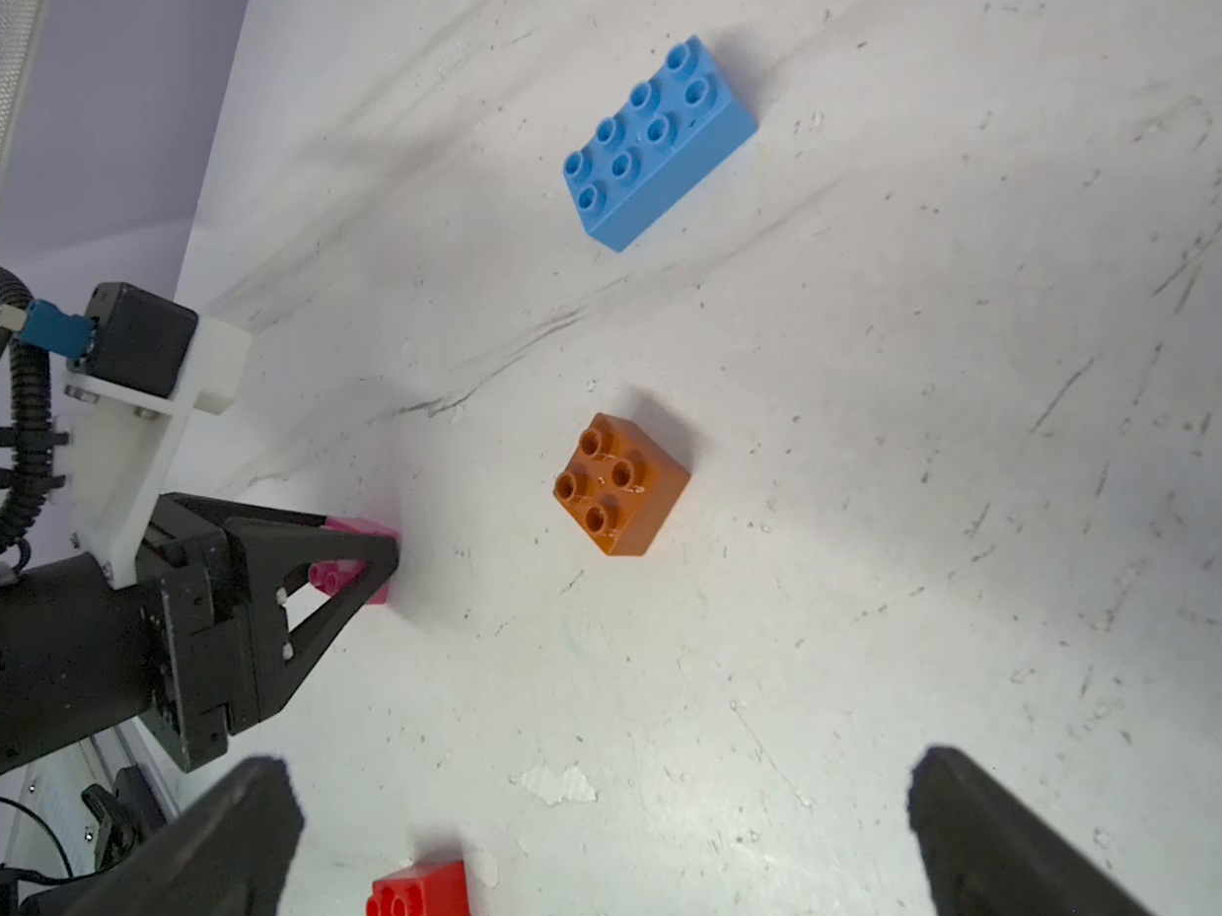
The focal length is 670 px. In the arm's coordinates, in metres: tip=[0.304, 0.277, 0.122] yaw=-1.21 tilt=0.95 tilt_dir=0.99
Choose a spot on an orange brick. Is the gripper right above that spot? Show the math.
Orange brick: pixel (620, 483)
Spot straight below the gripper: (852, 706)
Error right in the picture: about -0.059 m
Error up in the picture: about 0.057 m
Picture right, in the arm's axes = (cos(yaw), sin(yaw)) = (cos(-1.21), sin(-1.21)) = (0.353, -0.936)
Picture up, in the arm's axes = (-sin(yaw), cos(yaw)) = (0.936, 0.353)
Move = error right * picture right + error up * picture up = -0.059 * (0.353, -0.936) + 0.057 * (0.936, 0.353) = (0.033, 0.075) m
Goal = tip + move = (0.304, 0.277) + (0.033, 0.075) = (0.337, 0.352) m
Distance to move = sqrt(0.033^2 + 0.075^2) = 0.082 m
Lined up (within 0.02 m)? 0.082 >= 0.02, so no
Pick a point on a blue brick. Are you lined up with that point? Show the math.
Blue brick: pixel (653, 150)
Spot straight below the gripper: (852, 706)
Error right in the picture: about -0.043 m
Error up in the picture: about 0.161 m
Picture right, in the arm's axes = (cos(yaw), sin(yaw)) = (cos(-1.21), sin(-1.21)) = (0.353, -0.936)
Picture up, in the arm's axes = (-sin(yaw), cos(yaw)) = (0.936, 0.353)
Move = error right * picture right + error up * picture up = -0.043 * (0.353, -0.936) + 0.161 * (0.936, 0.353) = (0.136, 0.097) m
Goal = tip + move = (0.304, 0.277) + (0.136, 0.097) = (0.440, 0.374) m
Distance to move = sqrt(0.136^2 + 0.097^2) = 0.167 m
Lined up (within 0.02 m)? 0.167 >= 0.02, so no
